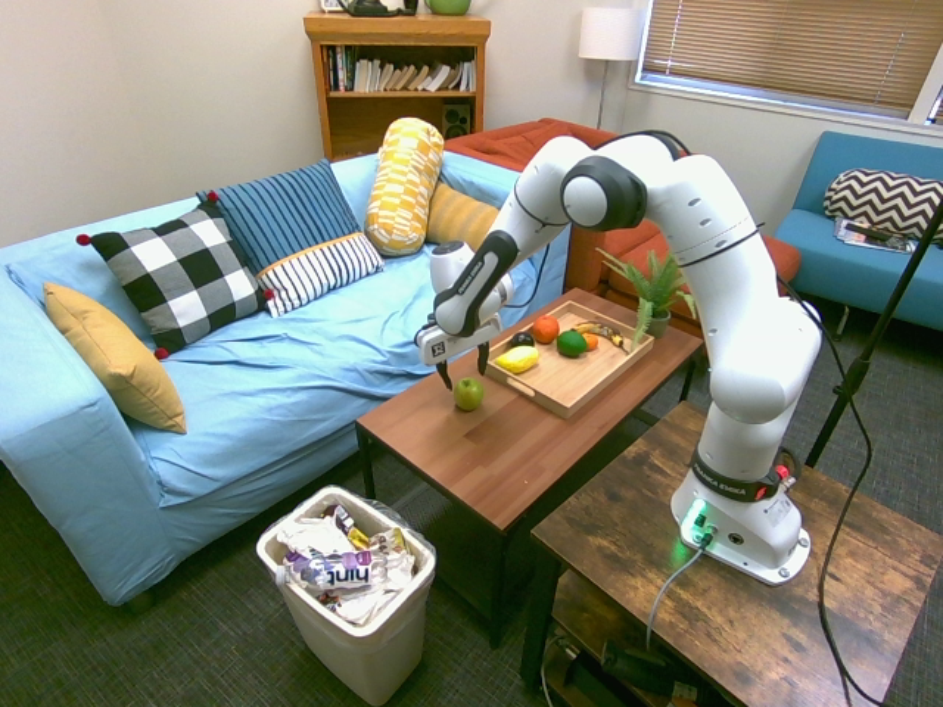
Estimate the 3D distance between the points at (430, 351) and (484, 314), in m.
0.205
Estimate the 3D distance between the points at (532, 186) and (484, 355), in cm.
51.5
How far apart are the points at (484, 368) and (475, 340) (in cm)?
9.3
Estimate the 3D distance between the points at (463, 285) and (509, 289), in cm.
14.0
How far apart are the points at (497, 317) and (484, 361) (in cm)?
12.0
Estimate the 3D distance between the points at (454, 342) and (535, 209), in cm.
42.8
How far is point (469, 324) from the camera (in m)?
1.085
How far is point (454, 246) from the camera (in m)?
1.174
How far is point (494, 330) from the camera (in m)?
1.325
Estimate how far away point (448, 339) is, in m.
1.274
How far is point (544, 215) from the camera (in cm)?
93.5
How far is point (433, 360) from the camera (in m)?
1.276
